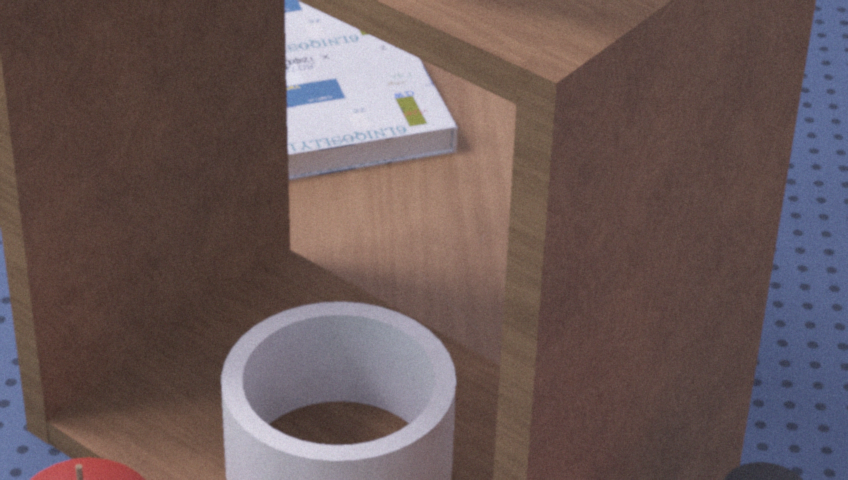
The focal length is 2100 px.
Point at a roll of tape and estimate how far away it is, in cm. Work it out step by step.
Position in the image: (338, 370)
Edge pixels: (222, 391), (454, 391)
Apparent span = 454 - 222 = 232 px
Physical span ~ 9.1 cm
Depth = focal length * physical span / apparent span = 2100 * 9.1 / 232 = 82.4 cm
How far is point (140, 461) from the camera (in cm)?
85.5
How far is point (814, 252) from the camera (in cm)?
99.3
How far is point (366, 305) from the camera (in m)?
0.860
